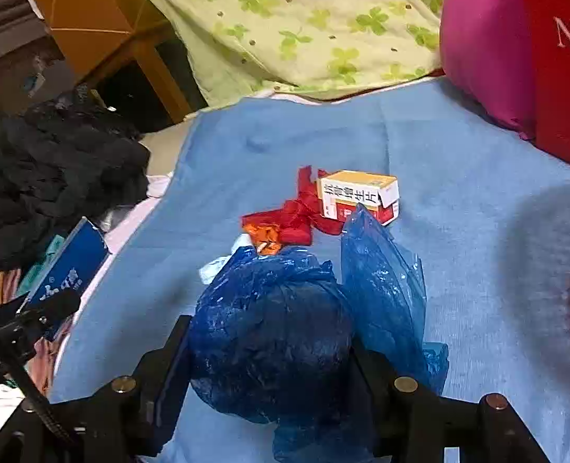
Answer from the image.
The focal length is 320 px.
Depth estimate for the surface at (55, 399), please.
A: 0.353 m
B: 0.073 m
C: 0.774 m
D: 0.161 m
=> A
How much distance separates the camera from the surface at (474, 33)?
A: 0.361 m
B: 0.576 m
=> A
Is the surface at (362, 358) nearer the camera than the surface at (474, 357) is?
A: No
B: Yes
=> B
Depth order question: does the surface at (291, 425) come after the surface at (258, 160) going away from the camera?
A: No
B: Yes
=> A
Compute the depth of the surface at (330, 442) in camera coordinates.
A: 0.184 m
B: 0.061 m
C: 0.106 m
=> C
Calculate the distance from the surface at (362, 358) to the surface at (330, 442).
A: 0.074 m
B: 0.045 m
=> B
